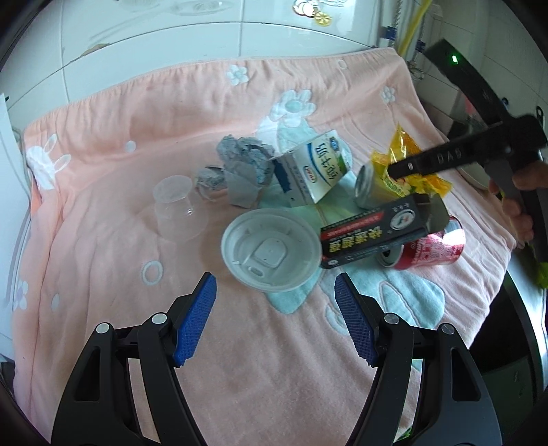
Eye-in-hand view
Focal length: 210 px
Please work out how wide the white lid at pixel (271, 249) is. Answer: About 3.8 inches across.
How far is the black box from me, looking through this camera? Answer: Roughly 6.1 inches from the viewpoint.
Work out whether the white lid at pixel (271, 249) or the pink blanket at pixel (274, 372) is the more distant one. Answer: The white lid.
